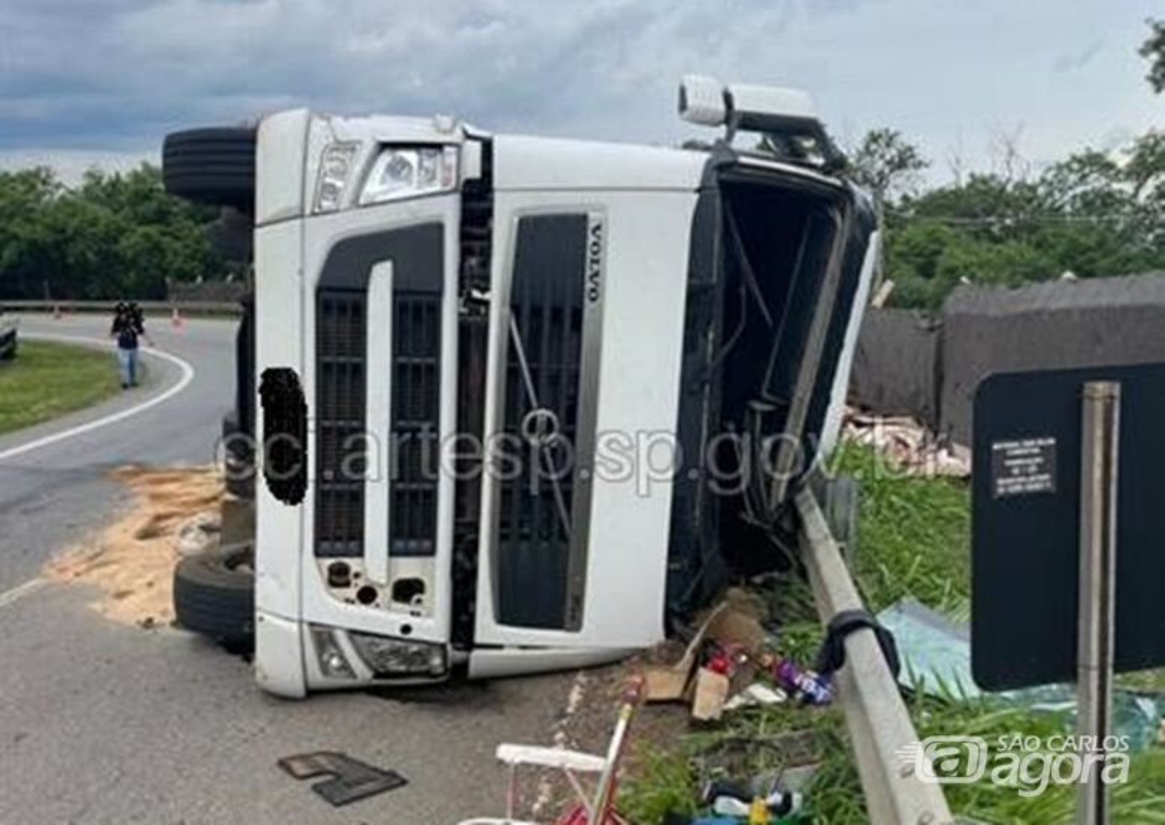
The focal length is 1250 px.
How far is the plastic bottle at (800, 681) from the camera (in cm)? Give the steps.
Endpoints: (770, 670), (831, 697)
Actual span ~ 23.0 cm
Apparent span = sqrt((831 - 770)**2 + (697 - 670)**2) = 67 px
Depth = focal length * actual span / apparent span = 1250 * 23.0 / 67 = 429.1 cm
